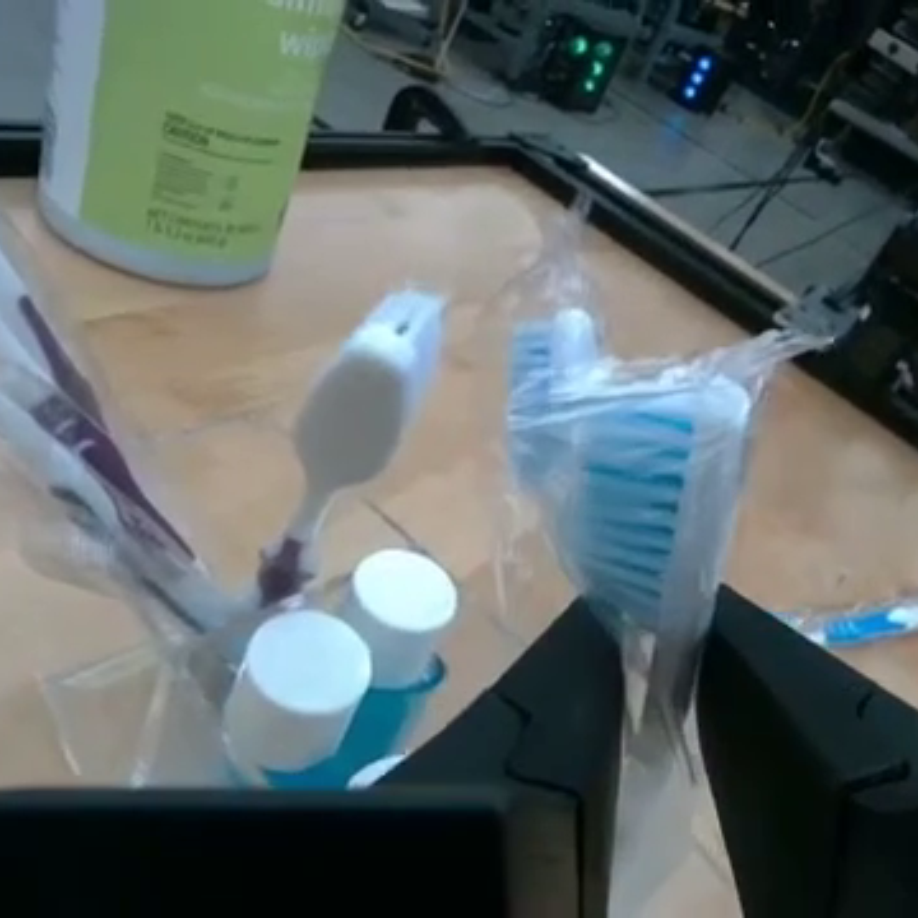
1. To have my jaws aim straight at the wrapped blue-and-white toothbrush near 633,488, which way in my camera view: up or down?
up
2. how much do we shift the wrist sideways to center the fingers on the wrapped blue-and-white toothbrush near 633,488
0.4 cm to the left
